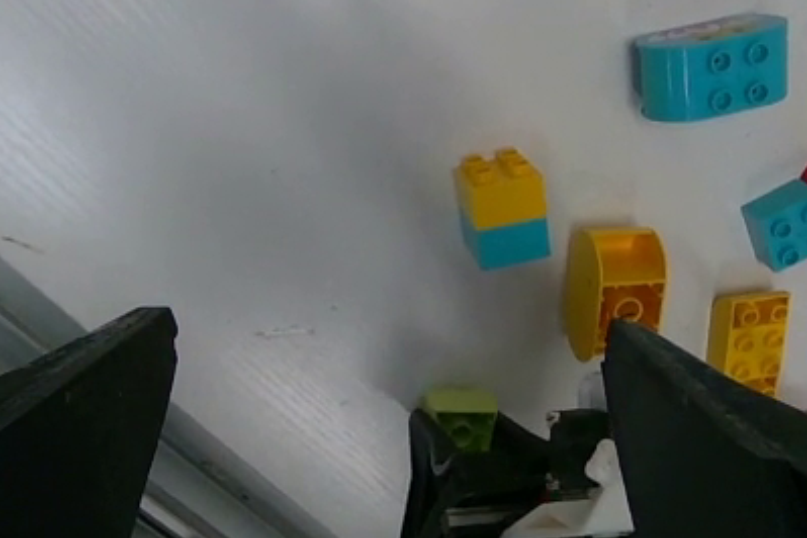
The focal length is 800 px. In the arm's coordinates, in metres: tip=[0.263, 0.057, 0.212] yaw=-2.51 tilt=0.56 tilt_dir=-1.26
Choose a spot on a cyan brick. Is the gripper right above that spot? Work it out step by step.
Cyan brick: pixel (714, 65)
Spot straight below the gripper: (311, 114)
Error right in the image: about 0.159 m
Error up in the image: about 0.024 m
Image right, in the arm's axes = (cos(yaw), sin(yaw)) = (cos(-2.51), sin(-2.51)) = (-0.807, -0.590)
Image up, in the arm's axes = (-sin(yaw), cos(yaw)) = (0.590, -0.807)
Move = error right * image right + error up * image up = 0.159 * (-0.807, -0.590) + 0.024 * (0.590, -0.807) = (-0.114, -0.113) m
New position = tip + move = (0.263, 0.057) + (-0.114, -0.113) = (0.149, -0.056) m
Length of the move = sqrt((-0.114)^2 + (-0.113)^2) = 0.161 m
Lined up (within 0.02 m)? 0.161 >= 0.02, so no
